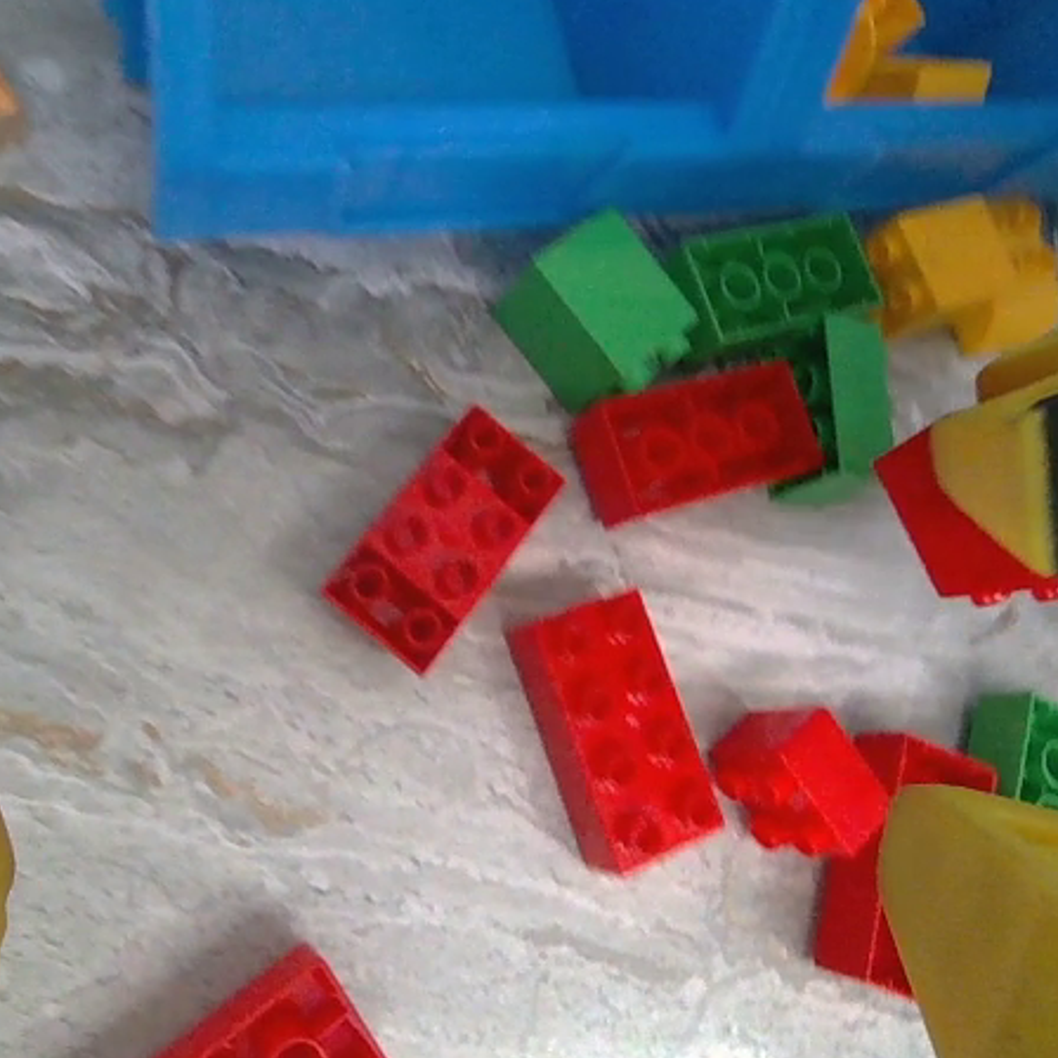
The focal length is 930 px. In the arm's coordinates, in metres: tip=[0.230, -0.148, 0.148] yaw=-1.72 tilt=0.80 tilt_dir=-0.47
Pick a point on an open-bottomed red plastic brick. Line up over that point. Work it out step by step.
Open-bottomed red plastic brick: at (291, 1014)
Spot straight below the gripper: (262, 809)
Error right in the image ≈ 0.006 m
Error up in the image ≈ -0.040 m
Image right, in the arm's axes = (cos(yaw), sin(yaw)) = (cos(-1.72), sin(-1.72)) = (-0.149, -0.989)
Image up, in the arm's axes = (-sin(yaw), cos(yaw)) = (0.989, -0.149)
Move = error right * image right + error up * image up = 0.006 * (-0.149, -0.989) + (-0.040) * (0.989, -0.149) = (-0.040, 0.000) m
Goal = tip + move = (0.230, -0.148) + (-0.040, 0.000) = (0.190, -0.148) m
Distance to move = sqrt((-0.040)^2 + 0.000^2) = 0.040 m
Lined up before the move (within 0.02 m)? 0.040 >= 0.02, so no
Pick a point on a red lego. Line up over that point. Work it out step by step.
Red lego: at (629, 766)
Spot straight below the gripper: (262, 809)
Error right in the image ≈ 0.084 m
Error up in the image ≈ 0.011 m
Image right, in the arm's axes = (cos(yaw), sin(yaw)) = (cos(-1.72), sin(-1.72)) = (-0.149, -0.989)
Image up, in the arm's axes = (-sin(yaw), cos(yaw)) = (0.989, -0.149)
Move = error right * image right + error up * image up = 0.084 * (-0.149, -0.989) + 0.011 * (0.989, -0.149) = (-0.002, -0.085) m
Goal = tip + move = (0.230, -0.148) + (-0.002, -0.085) = (0.228, -0.233) m
Distance to move = sqrt((-0.002)^2 + (-0.085)^2) = 0.085 m
Lined up before the move (within 0.02 m)? 0.085 >= 0.02, so no
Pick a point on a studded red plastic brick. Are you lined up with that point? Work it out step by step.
Studded red plastic brick: at (676, 445)
Spot straight below the gripper: (262, 809)
Error right in the image ≈ 0.103 m
Error up in the image ≈ 0.093 m
Image right, in the arm's axes = (cos(yaw), sin(yaw)) = (cos(-1.72), sin(-1.72)) = (-0.149, -0.989)
Image up, in the arm's axes = (-sin(yaw), cos(yaw)) = (0.989, -0.149)
Move = error right * image right + error up * image up = 0.103 * (-0.149, -0.989) + 0.093 * (0.989, -0.149) = (0.077, -0.116) m
Goal = tip + move = (0.230, -0.148) + (0.077, -0.116) = (0.307, -0.264) m
Distance to move = sqrt(0.077^2 + (-0.116)^2) = 0.139 m
Lined up (within 0.02 m)? 0.139 >= 0.02, so no
